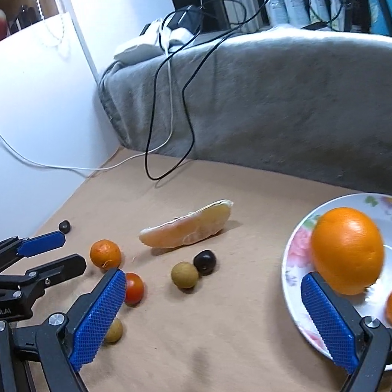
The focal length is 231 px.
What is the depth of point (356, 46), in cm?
14.3
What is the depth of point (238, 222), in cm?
27.0
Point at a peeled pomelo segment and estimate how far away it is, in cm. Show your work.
Location: (187, 227)
Edge pixels: (145, 245), (231, 212)
Span in pixels = √((231 - 145)² + (245 - 212)²) = 92 px
Physical span ≈ 10.3 cm
Distance from the camera = focal length × physical span / span in pixels = 231 × 10.3 / 92 = 25.9 cm
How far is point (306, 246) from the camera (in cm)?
20.1
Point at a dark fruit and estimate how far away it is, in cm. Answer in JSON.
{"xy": [205, 262], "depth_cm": 22.3}
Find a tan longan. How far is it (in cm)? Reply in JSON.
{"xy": [184, 275], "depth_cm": 20.9}
